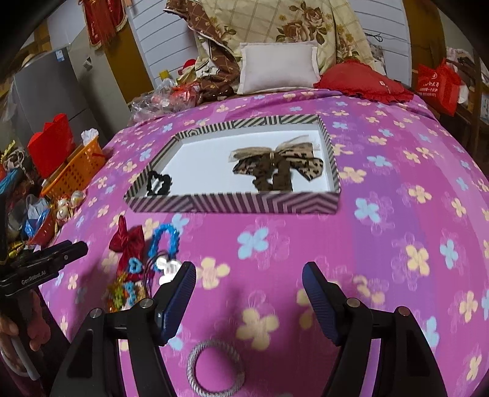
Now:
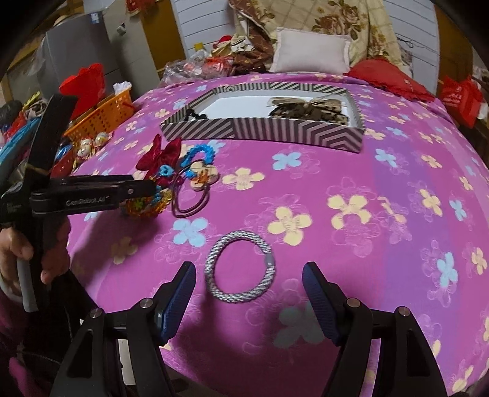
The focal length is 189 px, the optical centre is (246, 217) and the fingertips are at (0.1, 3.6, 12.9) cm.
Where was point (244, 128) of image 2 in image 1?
[204, 203]
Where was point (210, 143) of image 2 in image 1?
[174, 220]
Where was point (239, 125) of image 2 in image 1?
[198, 201]
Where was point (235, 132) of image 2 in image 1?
[196, 206]
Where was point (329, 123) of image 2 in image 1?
[298, 188]
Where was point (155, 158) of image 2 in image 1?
[123, 244]
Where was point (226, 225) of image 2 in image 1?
[198, 331]
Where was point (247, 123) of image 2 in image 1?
[206, 199]
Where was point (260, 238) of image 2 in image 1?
[229, 346]
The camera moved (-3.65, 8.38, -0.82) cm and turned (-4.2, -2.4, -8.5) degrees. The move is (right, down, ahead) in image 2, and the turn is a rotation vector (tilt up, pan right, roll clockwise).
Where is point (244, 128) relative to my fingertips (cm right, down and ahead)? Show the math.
In image 1: (204, 203)
Lens distortion: too large to triangulate
Depth by eye ~ 24.4 cm
Right of the camera ~ -0.2 cm
Down from the camera ~ -12.5 cm
Offset = (right, down, depth) - fingertips = (-0.2, -12.5, 24.4) - (0.1, 3.6, 12.9) = (-0.3, -16.1, 11.5) cm
Between the fingers? no
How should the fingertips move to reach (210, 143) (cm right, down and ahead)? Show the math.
In image 1: (174, 220)
Lens distortion: too large to triangulate
Depth by eye ~ 27.5 cm
Right of the camera ~ -5.5 cm
Down from the camera ~ -11.5 cm
Offset = (right, down, depth) - fingertips = (-5.5, -11.5, 27.5) - (0.1, 3.6, 12.9) = (-5.6, -15.1, 14.6) cm
Between the fingers? no
